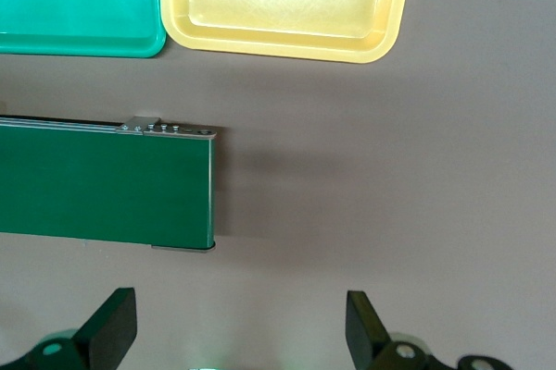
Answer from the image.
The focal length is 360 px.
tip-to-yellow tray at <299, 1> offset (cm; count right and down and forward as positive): 5.0, -22.3, 27.4
